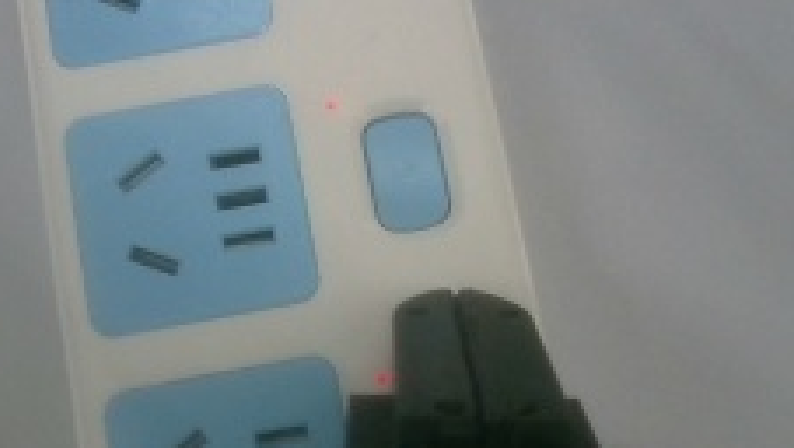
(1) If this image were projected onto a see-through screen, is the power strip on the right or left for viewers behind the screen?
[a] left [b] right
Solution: b
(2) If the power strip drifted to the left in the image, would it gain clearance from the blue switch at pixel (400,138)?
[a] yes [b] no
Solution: a
